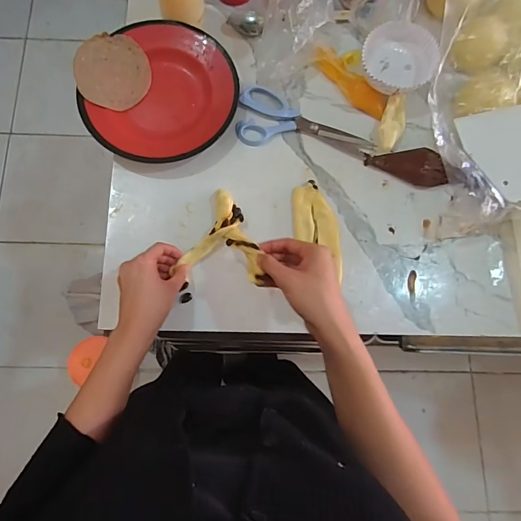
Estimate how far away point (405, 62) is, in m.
0.520
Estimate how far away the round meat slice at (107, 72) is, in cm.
54.2
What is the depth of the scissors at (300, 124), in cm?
54.1
